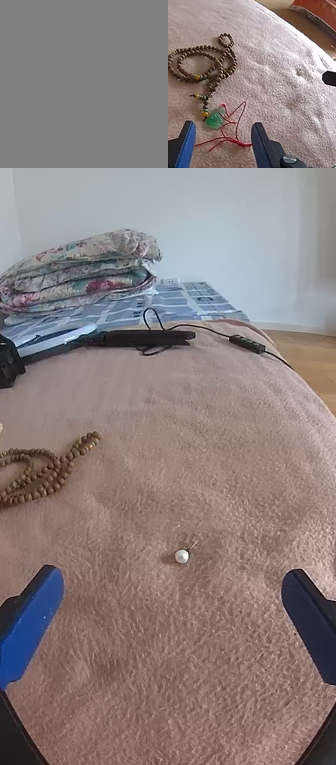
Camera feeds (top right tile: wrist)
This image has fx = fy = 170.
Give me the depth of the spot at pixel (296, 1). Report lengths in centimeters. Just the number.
156.1
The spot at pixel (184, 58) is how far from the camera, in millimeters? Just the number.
231
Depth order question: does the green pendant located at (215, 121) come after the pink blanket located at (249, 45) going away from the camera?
No
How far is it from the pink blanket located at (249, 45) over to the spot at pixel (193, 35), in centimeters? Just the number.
10.2
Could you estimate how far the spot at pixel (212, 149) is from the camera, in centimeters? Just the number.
16.3
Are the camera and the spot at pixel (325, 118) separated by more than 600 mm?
No
